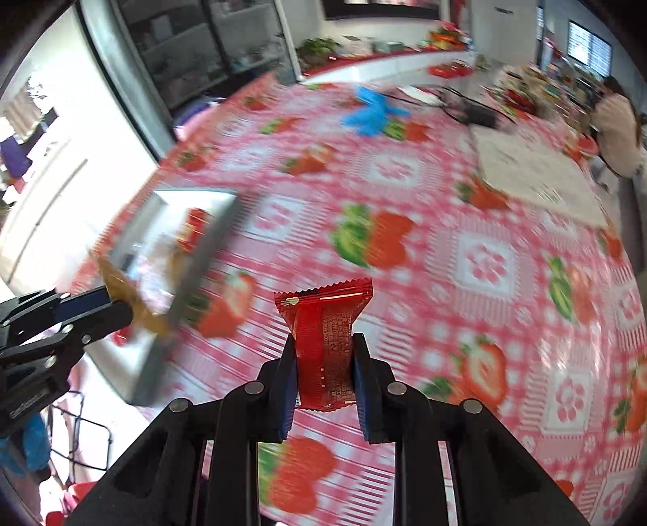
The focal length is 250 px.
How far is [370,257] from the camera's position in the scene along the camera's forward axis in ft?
0.808

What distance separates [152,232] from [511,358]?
19.75 inches

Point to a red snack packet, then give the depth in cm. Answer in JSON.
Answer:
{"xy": [328, 344], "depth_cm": 10.1}

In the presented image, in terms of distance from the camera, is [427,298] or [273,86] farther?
[273,86]

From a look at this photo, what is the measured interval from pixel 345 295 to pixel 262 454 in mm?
167

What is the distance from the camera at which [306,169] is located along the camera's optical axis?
1.100 ft

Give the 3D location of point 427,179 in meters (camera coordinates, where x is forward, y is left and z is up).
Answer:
(0.288, -0.132, 0.127)

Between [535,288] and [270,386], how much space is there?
0.868ft

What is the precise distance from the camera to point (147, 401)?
20.2 cm

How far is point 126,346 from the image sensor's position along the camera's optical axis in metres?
0.242

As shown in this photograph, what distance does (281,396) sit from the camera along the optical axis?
7.4cm

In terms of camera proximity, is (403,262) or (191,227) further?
(191,227)

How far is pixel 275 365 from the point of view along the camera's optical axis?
0.092 m

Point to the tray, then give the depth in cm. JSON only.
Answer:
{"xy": [218, 226], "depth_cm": 27.7}

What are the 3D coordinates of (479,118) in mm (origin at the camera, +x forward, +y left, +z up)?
(323, -282, 290)

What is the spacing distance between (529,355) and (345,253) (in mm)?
213

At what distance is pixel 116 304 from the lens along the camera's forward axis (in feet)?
0.388

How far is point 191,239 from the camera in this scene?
11.15 inches

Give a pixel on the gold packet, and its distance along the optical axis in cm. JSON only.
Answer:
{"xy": [121, 287], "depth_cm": 12.5}

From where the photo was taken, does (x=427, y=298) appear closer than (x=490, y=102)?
Yes
